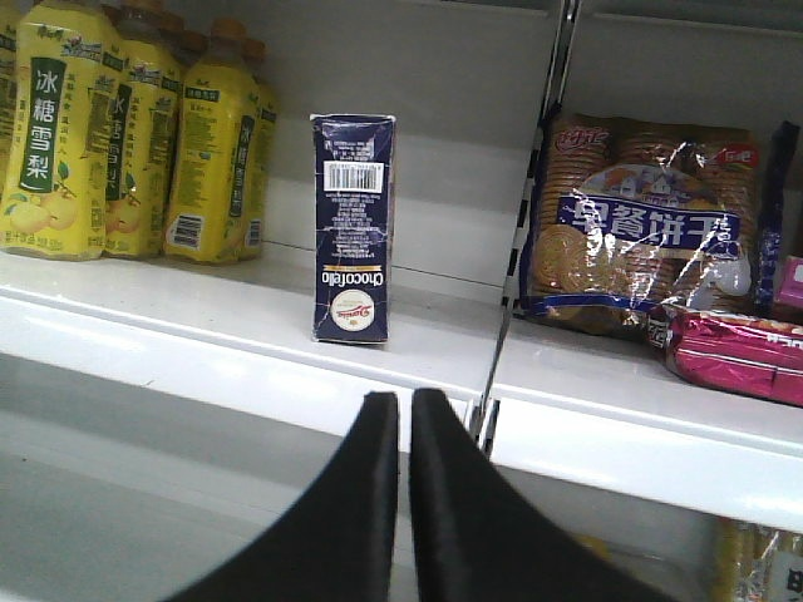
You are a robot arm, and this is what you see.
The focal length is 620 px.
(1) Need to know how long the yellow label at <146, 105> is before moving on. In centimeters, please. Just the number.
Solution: 17
